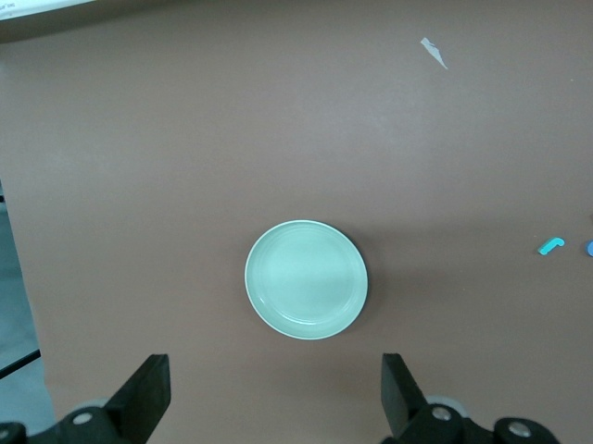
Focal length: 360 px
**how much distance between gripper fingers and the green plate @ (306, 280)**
0.427 m

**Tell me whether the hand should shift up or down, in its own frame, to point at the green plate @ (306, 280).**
down

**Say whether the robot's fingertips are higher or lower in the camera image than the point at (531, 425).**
higher

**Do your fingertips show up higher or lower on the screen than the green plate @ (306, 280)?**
lower

